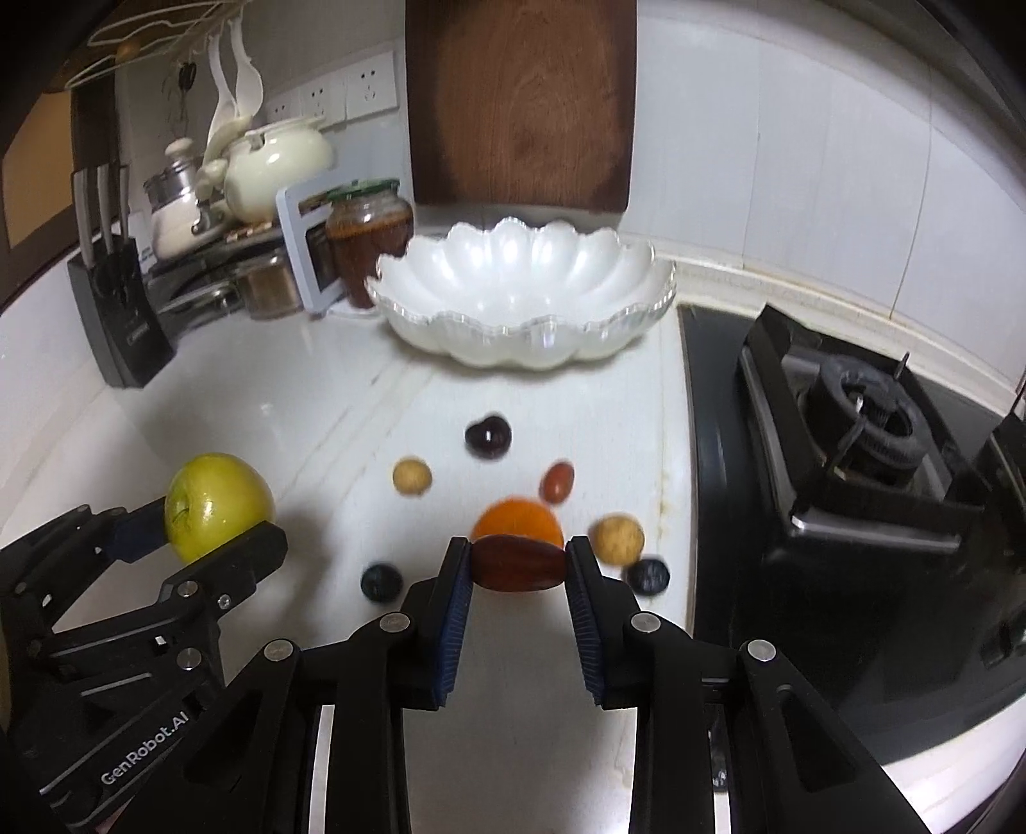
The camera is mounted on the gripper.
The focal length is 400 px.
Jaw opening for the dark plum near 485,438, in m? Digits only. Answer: 0.029
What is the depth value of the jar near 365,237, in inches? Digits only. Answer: 13.8
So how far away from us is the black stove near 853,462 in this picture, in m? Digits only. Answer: 0.204
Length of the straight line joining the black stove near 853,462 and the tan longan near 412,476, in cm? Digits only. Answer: 29.6
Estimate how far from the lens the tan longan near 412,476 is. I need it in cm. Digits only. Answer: 22.0
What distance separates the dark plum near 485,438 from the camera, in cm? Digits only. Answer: 23.8
